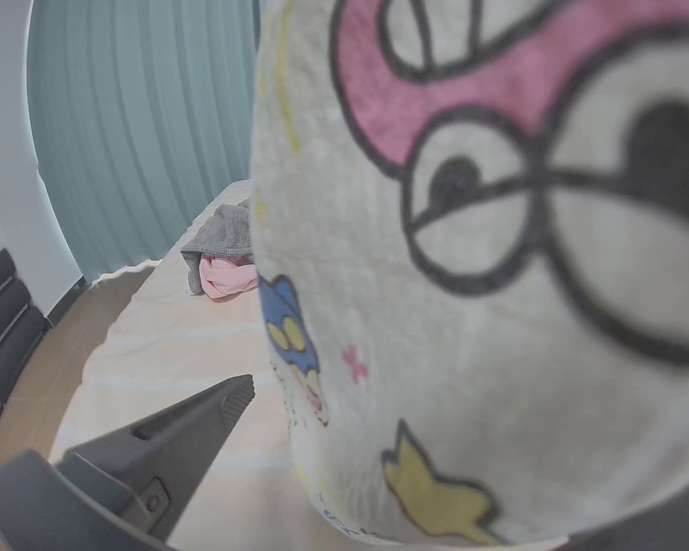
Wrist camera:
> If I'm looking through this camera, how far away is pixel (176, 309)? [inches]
12.4 in from the camera.
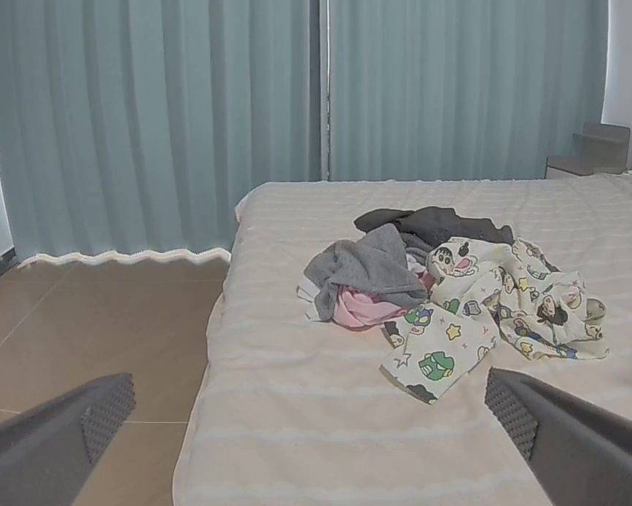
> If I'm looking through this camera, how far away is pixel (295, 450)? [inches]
15.5 in from the camera.
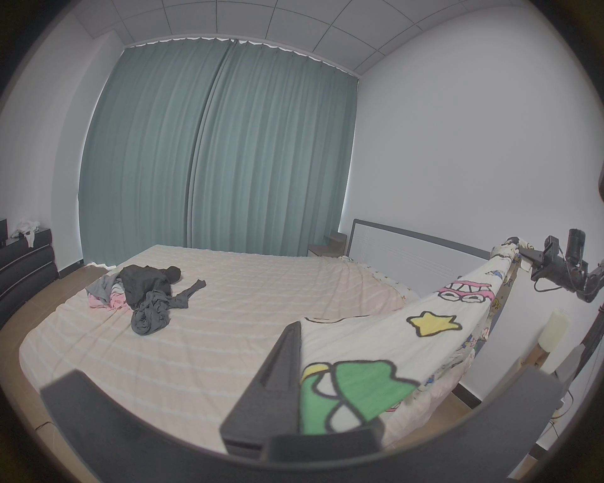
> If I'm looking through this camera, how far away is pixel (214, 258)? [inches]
47.0 in from the camera.
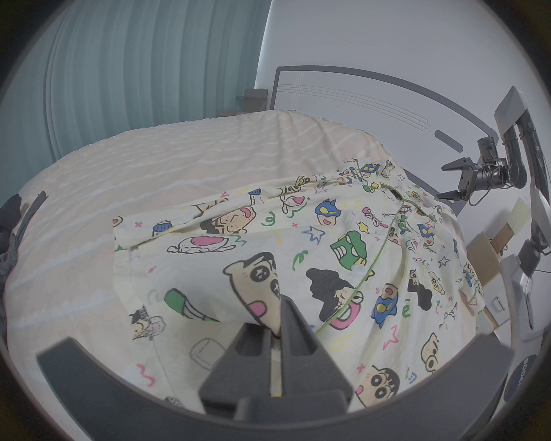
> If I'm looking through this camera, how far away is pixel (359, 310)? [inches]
4.1 in from the camera.
